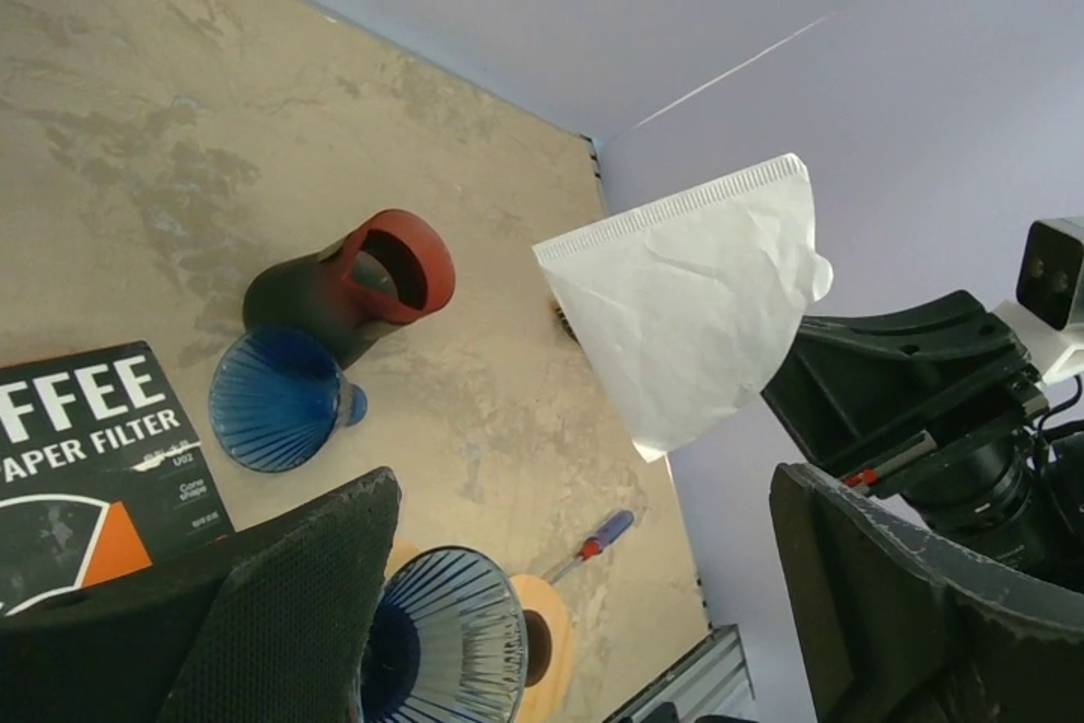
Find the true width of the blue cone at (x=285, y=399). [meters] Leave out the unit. 0.088
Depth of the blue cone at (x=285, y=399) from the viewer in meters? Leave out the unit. 0.450
